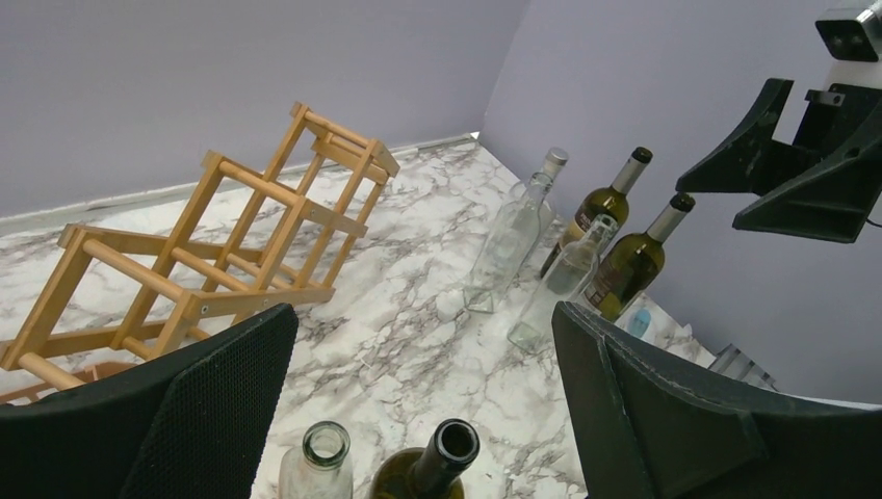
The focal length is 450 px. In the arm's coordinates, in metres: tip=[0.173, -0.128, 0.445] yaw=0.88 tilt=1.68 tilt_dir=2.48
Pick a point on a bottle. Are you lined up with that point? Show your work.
Bottle: at (417, 475)
Going straight down, the gripper lands: below the image
Error right in the image ≈ 0.045 m
Error up in the image ≈ 0.021 m
Image right, in the arm's axes = (cos(yaw), sin(yaw)) = (cos(0.88), sin(0.88)) = (0.637, 0.771)
Image up, in the arm's axes = (-sin(yaw), cos(yaw)) = (-0.771, 0.637)
Move = error right × image right + error up × image up = 0.045 × (0.637, 0.771) + 0.021 × (-0.771, 0.637) = (0.012, 0.048) m
Goal = tip + move = (0.173, -0.128) + (0.012, 0.048) = (0.185, -0.080) m
Distance to move = √(0.012² + 0.048²) = 0.049 m
Lined up (within 0.02 m)? 0.049 ≥ 0.02, so no
